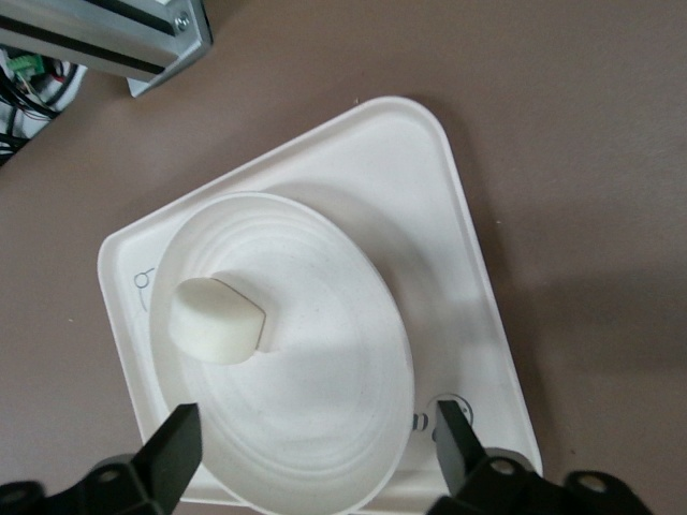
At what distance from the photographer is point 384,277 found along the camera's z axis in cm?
23.1

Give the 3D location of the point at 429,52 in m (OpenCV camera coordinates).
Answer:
(0.042, -0.104, 0.207)

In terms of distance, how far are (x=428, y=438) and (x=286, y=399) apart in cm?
9.6

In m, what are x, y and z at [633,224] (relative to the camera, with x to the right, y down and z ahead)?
(0.122, -0.015, 0.174)

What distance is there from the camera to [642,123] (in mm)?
168

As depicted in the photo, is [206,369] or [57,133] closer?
[206,369]

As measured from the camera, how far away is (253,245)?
26.7 centimetres

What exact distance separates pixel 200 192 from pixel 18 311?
341mm

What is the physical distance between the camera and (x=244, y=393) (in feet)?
0.946

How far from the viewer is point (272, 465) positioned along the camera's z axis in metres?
0.283

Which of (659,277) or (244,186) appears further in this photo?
(244,186)

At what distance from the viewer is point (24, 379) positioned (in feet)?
1.565

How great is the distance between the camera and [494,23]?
191 millimetres

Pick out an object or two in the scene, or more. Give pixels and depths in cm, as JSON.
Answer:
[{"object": "plate", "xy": [311, 354], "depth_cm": 25.8}, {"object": "tray", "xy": [429, 215], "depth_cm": 21.4}, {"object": "bun", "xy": [219, 320], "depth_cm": 25.0}]

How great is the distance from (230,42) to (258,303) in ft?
0.558

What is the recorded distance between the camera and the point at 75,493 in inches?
3.96

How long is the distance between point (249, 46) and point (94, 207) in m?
0.211

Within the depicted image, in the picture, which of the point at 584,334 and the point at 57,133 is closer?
the point at 584,334
